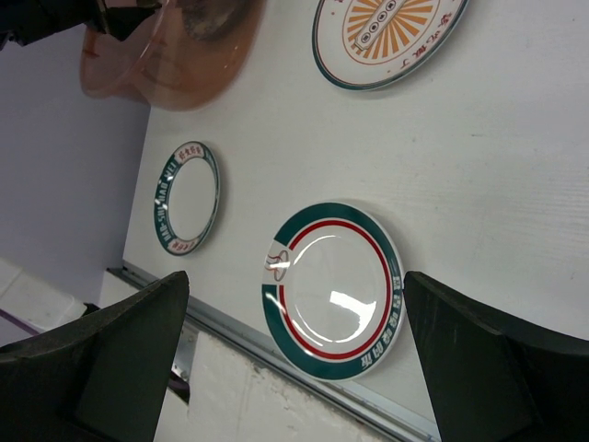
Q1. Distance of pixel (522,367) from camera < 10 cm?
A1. Yes

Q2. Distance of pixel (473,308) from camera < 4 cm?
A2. No

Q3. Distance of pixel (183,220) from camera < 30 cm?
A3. No

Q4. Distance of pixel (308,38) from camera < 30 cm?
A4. No

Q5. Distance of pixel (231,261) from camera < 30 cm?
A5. No

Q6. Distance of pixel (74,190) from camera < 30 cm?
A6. No

